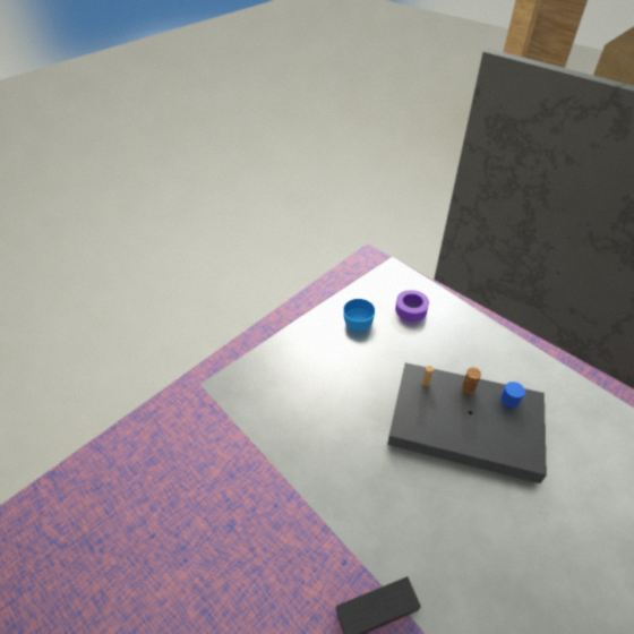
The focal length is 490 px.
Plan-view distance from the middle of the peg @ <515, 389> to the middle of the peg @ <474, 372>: 5 centimeters
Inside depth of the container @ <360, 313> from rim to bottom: 2 centimeters
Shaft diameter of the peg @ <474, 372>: 2 centimeters
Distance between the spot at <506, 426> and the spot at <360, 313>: 27 centimeters
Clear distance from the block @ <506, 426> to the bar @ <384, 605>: 15 centimeters
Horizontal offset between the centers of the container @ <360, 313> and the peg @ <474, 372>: 20 centimeters
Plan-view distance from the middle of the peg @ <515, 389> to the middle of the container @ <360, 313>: 24 centimeters
